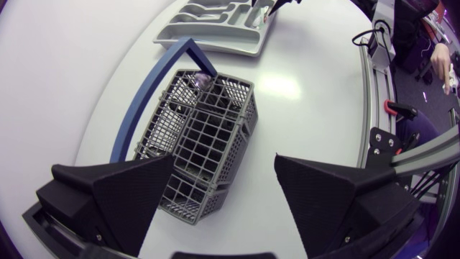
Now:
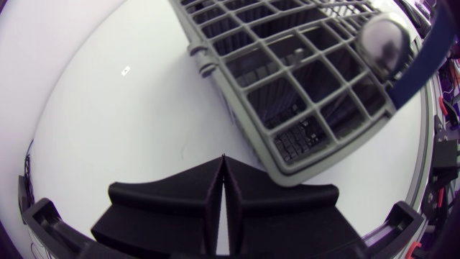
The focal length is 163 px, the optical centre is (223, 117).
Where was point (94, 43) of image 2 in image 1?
[99, 125]
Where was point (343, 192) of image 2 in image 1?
[276, 206]
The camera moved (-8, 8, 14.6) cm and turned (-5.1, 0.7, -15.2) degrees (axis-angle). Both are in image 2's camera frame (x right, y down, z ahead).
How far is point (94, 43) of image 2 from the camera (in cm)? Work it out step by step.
Same point in image 1: (99, 125)
Lens distortion: too large to triangulate
Estimated depth ≈ 33.2 cm
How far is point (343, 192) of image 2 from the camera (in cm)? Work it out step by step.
Same point in image 1: (276, 206)
Lens distortion: too large to triangulate
Estimated depth ≈ 12.9 cm
